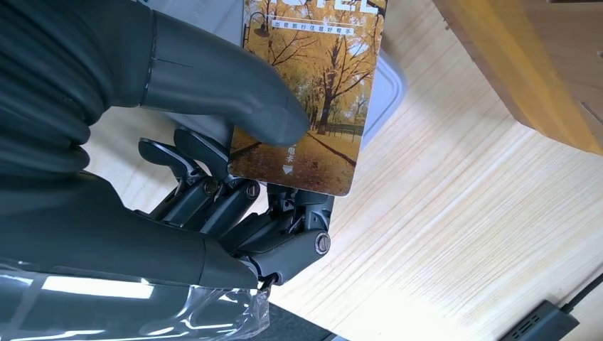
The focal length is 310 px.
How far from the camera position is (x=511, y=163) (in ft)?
0.819

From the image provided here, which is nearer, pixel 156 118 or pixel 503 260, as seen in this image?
pixel 156 118

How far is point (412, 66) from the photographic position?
215 mm

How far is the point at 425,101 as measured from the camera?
22.5 cm

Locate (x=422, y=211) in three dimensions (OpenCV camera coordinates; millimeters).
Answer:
(101, 31, 253)

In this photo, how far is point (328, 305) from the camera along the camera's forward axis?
273mm

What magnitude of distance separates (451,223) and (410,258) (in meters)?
0.046

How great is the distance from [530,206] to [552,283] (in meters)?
0.097

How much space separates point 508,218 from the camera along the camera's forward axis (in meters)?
0.266

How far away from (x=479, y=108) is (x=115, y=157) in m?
0.268

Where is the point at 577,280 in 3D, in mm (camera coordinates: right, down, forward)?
(272, 105, 299)

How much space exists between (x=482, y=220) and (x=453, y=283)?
0.065 metres

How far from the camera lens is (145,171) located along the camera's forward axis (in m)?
0.216

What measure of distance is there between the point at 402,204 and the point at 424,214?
22 mm

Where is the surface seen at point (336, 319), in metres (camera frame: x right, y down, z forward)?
(0.033, 0.133, 0.279)

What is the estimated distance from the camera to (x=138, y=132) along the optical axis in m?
0.205

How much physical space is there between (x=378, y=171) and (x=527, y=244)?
16.8 centimetres

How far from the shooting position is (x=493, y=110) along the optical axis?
234 mm

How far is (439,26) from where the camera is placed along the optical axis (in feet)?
0.687
